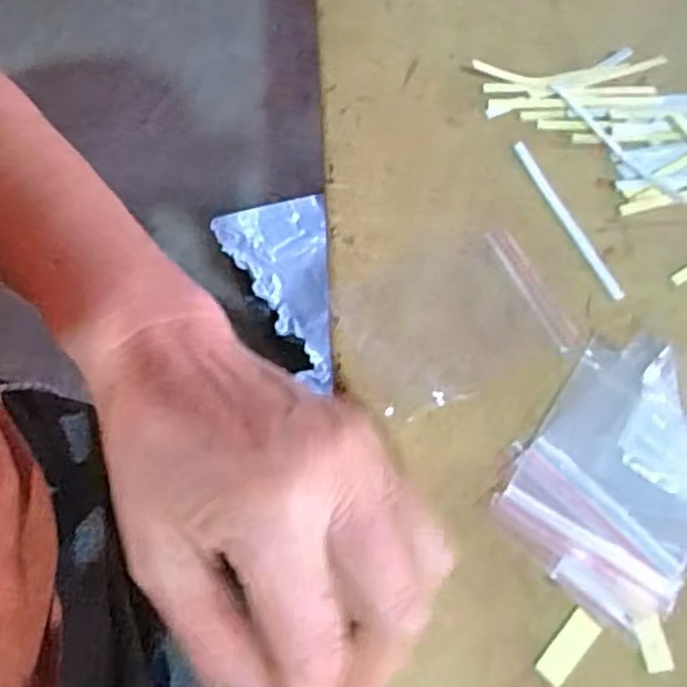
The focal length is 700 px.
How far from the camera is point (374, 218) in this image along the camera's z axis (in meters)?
0.342

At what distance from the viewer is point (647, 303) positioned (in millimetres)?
331

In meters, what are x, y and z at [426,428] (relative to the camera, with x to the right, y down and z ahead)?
(0.034, 0.035, 0.292)

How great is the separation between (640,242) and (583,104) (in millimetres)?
90

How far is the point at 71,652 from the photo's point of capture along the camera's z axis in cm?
37.2

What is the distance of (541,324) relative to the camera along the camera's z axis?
32.3 centimetres

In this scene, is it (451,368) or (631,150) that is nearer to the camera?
(451,368)

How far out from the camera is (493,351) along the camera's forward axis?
31.3 cm

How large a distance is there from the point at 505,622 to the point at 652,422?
10.6 centimetres

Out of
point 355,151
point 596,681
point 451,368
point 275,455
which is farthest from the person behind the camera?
point 355,151

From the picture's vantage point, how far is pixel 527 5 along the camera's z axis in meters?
0.430

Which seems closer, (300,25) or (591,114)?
(591,114)

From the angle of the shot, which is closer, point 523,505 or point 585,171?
point 523,505

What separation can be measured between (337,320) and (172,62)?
1262mm

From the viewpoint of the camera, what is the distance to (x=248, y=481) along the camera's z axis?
0.188 m

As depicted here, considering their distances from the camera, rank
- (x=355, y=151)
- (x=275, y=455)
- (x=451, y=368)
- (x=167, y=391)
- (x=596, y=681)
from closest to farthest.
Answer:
(x=275, y=455), (x=167, y=391), (x=596, y=681), (x=451, y=368), (x=355, y=151)

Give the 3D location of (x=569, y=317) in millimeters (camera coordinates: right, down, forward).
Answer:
(105, -12, 325)

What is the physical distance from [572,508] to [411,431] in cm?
6.9

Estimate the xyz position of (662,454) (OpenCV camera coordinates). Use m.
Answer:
(0.131, 0.046, 0.291)

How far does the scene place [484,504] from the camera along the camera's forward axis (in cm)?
27.9

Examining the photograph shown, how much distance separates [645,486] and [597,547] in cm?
3.3

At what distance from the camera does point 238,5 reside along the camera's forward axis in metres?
1.380

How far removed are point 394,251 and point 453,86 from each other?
12.2 centimetres
